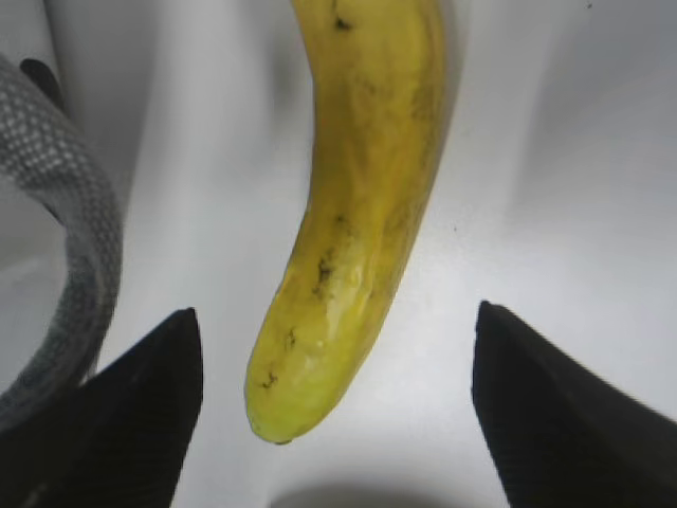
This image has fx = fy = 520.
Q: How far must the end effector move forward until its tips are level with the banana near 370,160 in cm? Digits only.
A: 3.9
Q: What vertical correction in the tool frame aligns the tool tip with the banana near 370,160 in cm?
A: 3.3 up
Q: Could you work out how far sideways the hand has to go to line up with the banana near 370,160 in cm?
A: 1.1 right
